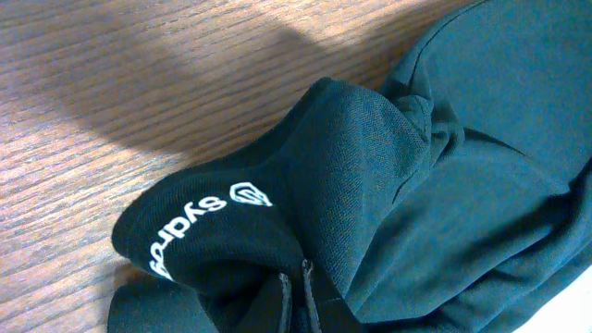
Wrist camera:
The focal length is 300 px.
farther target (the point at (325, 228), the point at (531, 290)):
The point at (531, 290)
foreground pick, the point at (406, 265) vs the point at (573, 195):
The point at (406, 265)
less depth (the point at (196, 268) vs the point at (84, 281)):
The point at (196, 268)
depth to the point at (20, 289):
158 millimeters
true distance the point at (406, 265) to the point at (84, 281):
219 millimeters
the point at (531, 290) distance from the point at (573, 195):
108 millimeters
